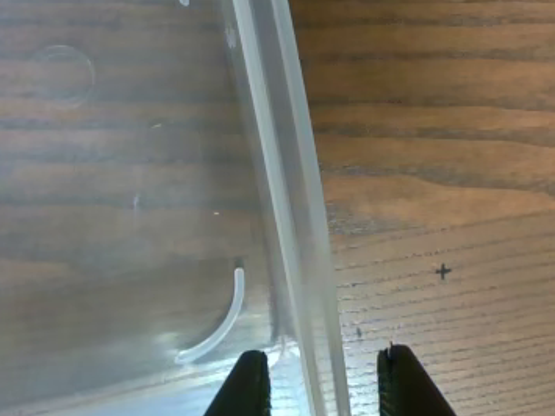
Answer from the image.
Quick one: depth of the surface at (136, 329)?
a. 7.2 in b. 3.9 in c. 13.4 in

a

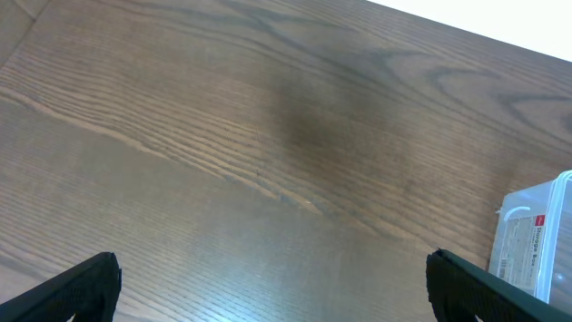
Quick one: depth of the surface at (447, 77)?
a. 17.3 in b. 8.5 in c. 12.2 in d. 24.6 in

a

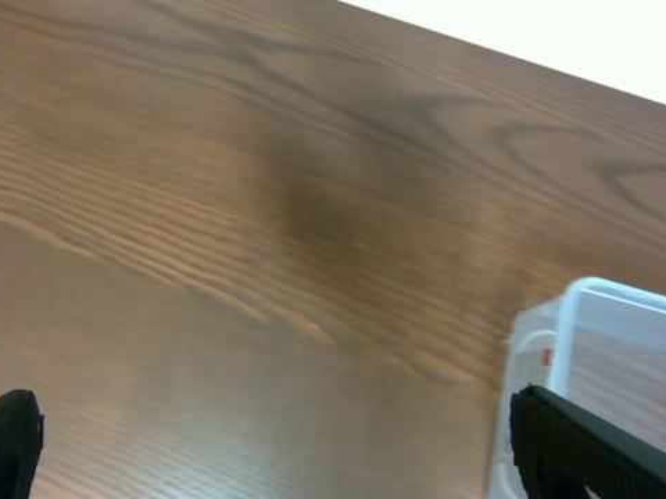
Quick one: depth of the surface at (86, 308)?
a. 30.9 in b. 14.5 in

b

